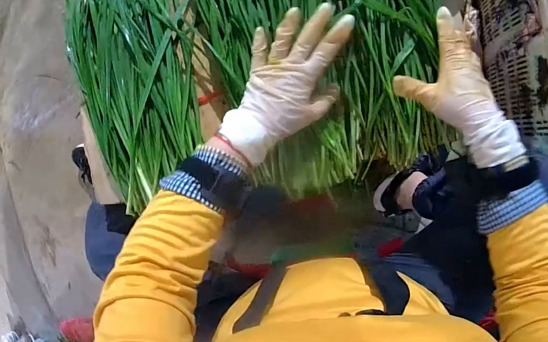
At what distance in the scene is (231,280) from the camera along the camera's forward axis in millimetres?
533

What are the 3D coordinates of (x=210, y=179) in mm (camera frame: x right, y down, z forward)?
(-63, 10, 318)

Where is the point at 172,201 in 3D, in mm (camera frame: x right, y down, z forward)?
(-100, 31, 308)

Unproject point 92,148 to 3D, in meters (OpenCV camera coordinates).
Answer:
(-0.308, -0.027, 0.489)

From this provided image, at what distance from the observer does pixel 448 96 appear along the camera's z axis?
304mm

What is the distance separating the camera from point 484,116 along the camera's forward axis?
11.07 inches

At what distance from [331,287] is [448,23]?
34.8 centimetres

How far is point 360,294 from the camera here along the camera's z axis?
1.085ft

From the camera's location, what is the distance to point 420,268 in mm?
368

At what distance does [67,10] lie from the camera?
0.456m

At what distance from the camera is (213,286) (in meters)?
0.519

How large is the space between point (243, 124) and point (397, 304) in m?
0.248

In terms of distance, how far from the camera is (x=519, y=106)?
509 mm

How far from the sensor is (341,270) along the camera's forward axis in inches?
14.77
